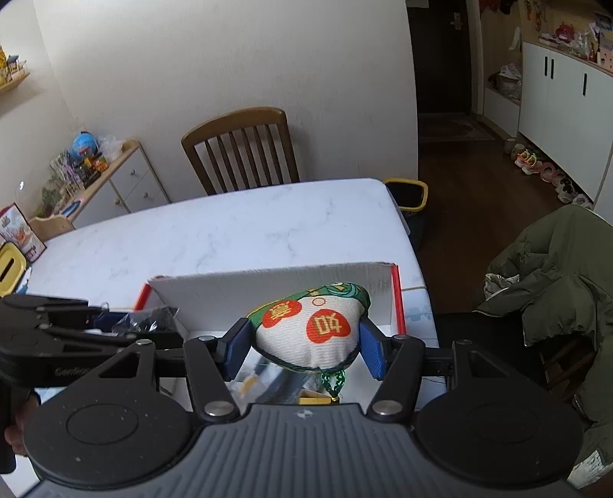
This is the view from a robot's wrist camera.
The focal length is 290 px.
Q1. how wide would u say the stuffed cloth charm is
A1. About 4.7 centimeters

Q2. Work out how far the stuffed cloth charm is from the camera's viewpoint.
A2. About 12.4 centimeters

